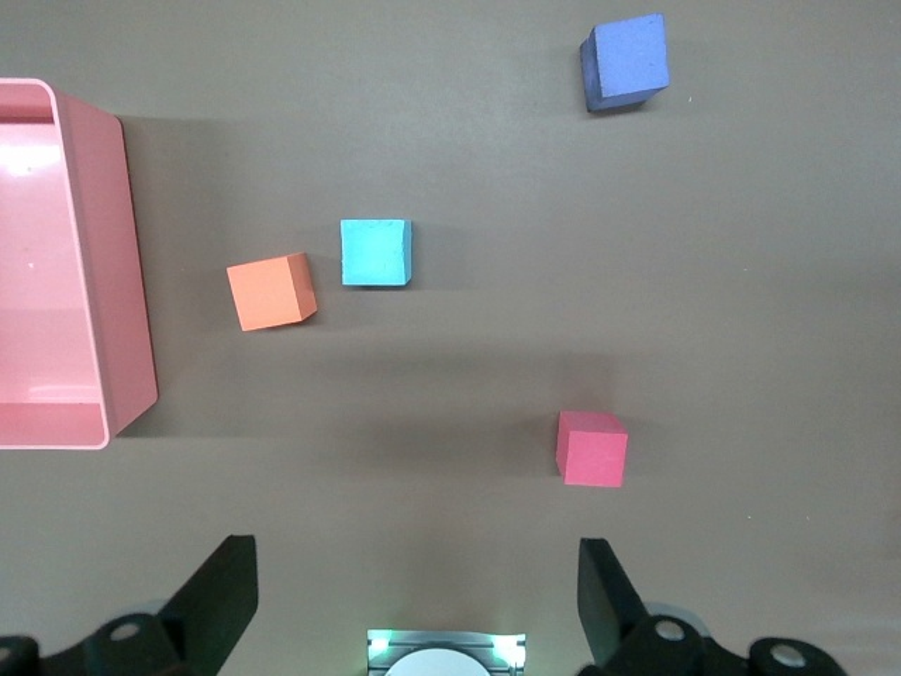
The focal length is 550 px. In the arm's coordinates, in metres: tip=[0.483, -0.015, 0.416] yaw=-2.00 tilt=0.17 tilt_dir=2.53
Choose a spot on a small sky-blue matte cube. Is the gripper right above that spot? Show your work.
Small sky-blue matte cube: at (376, 247)
Where the gripper would land: (457, 301)
Error right in the picture ≈ -0.071 m
Error up in the picture ≈ 0.063 m
Picture right, in the arm's axes = (cos(yaw), sin(yaw)) = (cos(-2.00), sin(-2.00)) = (-0.416, -0.909)
Picture up, in the arm's axes = (-sin(yaw), cos(yaw)) = (0.909, -0.416)
Move = error right * picture right + error up * picture up = -0.071 * (-0.416, -0.909) + 0.063 * (0.909, -0.416) = (0.087, 0.038) m
Target = tip + move = (0.483, -0.015) + (0.087, 0.038) = (0.570, 0.023) m
Distance to move = sqrt(0.087^2 + 0.038^2) = 0.095 m
Lined up (within 0.02 m)? 0.095 >= 0.02, so no
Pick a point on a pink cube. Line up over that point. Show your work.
Pink cube: at (593, 440)
Where the gripper would land: (457, 301)
Error right in the picture ≈ 0.135 m
Error up in the picture ≈ -0.131 m
Picture right, in the arm's axes = (cos(yaw), sin(yaw)) = (cos(-2.00), sin(-2.00)) = (-0.416, -0.909)
Picture up, in the arm's axes = (-sin(yaw), cos(yaw)) = (0.909, -0.416)
Move = error right * picture right + error up * picture up = 0.135 * (-0.416, -0.909) + (-0.131) * (0.909, -0.416) = (-0.175, -0.068) m
Target = tip + move = (0.483, -0.015) + (-0.175, -0.068) = (0.308, -0.083) m
Distance to move = sqrt((-0.175)^2 + (-0.068)^2) = 0.188 m
Lined up to begin with (within 0.02 m)? 0.188 >= 0.02, so no
